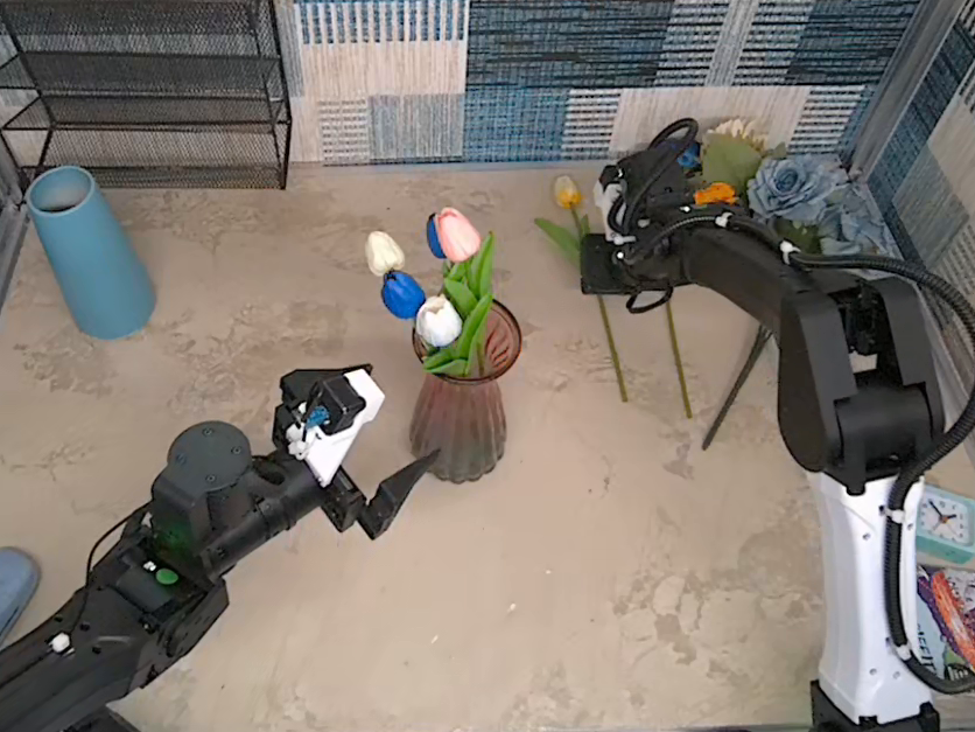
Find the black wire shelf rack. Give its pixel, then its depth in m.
(153, 55), 1.132 m
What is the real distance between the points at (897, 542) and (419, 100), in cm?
78.7
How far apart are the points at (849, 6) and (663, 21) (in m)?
0.230
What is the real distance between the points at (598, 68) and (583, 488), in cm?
55.5
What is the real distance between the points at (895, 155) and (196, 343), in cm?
96.9
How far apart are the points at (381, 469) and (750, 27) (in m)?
0.779
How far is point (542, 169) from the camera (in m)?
1.269
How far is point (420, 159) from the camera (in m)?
1.280
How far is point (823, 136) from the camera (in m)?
1.267
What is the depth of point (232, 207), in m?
1.205
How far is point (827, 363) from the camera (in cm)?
61.3
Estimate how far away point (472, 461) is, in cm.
90.8
